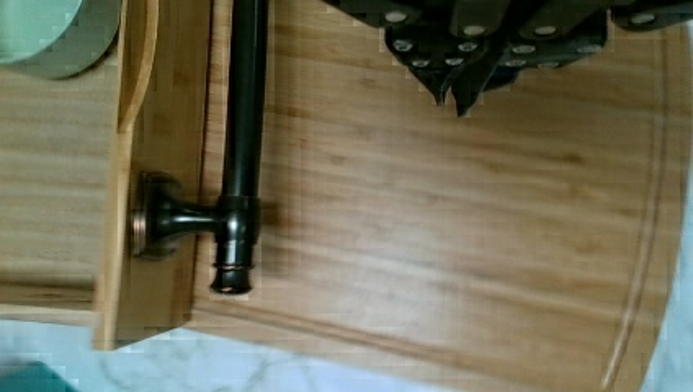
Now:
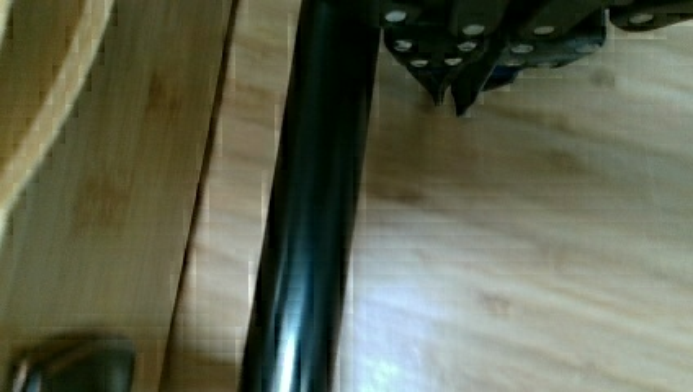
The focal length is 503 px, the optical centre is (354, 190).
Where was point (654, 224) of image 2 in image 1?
[417, 111]
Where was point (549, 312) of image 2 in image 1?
[364, 161]
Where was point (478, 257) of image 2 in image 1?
[328, 137]
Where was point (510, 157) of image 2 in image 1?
[343, 84]
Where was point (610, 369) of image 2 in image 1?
[395, 185]
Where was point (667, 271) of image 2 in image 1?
[423, 134]
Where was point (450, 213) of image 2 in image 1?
[313, 116]
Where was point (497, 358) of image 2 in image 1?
[339, 185]
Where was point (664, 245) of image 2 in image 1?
[422, 121]
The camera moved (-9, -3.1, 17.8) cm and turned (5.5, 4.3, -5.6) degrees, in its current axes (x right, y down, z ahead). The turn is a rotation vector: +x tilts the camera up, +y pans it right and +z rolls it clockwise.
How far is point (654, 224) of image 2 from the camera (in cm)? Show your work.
Match in image 1: (417, 111)
Lens distortion: small
Without the rotation = (417, 111) rotated by (-5.5, -4.3, 5.6) degrees = (383, 165)
Parallax in x = 383 - 654 = -271 px
Pixels from centre = 383 - 354 = 29 px
Depth = (focal length * move right - pixels from centre * move ahead) / parallax = (503 * (-9) - 29 * 17.8) / (-271) = (-4527 - 516.2) / (-271) = -5043.2 / (-271) = 18.6 cm
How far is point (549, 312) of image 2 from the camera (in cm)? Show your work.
Match in image 1: (364, 161)
Lens distortion: small
Without the rotation = (364, 161) rotated by (-5.5, -4.3, 5.6) degrees = (327, 209)
Parallax in x = 327 - 549 = -222 px
Pixels from centre = 327 - 354 = -27 px
Depth = (focal length * move right - pixels from centre * move ahead) / parallax = (503 * (-9) - (-27) * 17.8) / (-222) = (-4527 - (-480.6)) / (-222) = -4046.4 / (-222) = 18.2 cm
